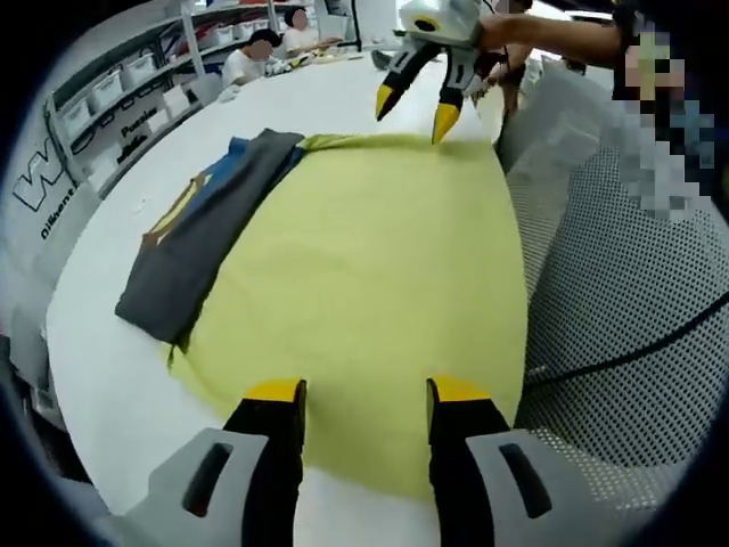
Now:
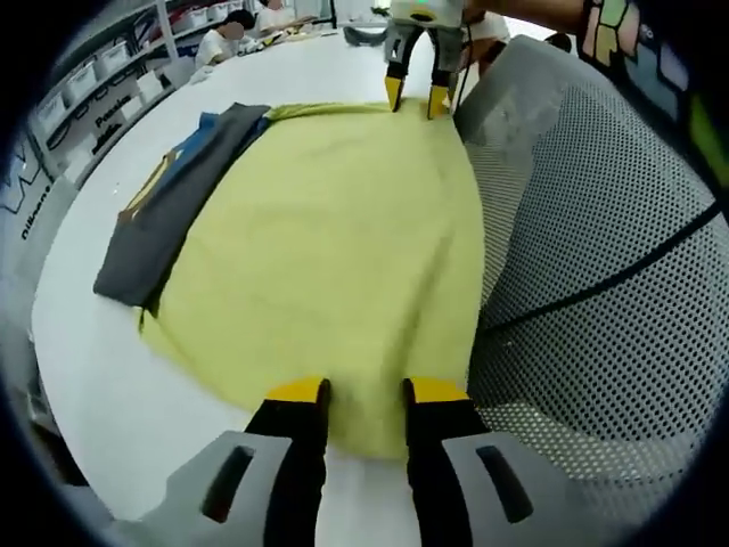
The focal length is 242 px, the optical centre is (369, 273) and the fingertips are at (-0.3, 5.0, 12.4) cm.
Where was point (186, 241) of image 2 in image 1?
[217, 276]
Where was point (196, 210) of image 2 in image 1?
[228, 244]
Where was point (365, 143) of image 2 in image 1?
[405, 182]
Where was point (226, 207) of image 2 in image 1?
[259, 243]
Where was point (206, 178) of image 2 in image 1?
[239, 209]
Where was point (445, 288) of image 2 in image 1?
[483, 325]
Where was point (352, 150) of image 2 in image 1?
[393, 191]
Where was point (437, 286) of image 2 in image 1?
[475, 322]
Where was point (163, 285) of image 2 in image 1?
[194, 322]
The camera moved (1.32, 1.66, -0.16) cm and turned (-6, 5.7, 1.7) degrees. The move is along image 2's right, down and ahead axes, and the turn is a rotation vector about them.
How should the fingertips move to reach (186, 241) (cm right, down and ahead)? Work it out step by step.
Match in image 1: (217, 276)
Lens distortion: too large to triangulate
Depth ~ 16.7 cm
Right of the camera ~ -16.2 cm
Down from the camera ~ -2.8 cm
From the fingertips = (right, down, depth) - fingertips = (-16.2, -2.8, 16.7) - (-0.3, 5.0, 12.4) = (-15.9, -7.8, 4.3) cm
Between the fingers? no
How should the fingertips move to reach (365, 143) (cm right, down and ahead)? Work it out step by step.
Match in image 1: (405, 182)
Lens distortion: too large to triangulate
Depth ~ 21.9 cm
Right of the camera ~ -0.5 cm
Down from the camera ~ -13.1 cm
From the fingertips = (right, down, depth) - fingertips = (-0.5, -13.1, 21.9) - (-0.3, 5.0, 12.4) = (-0.2, -18.1, 9.5) cm
Between the fingers? no
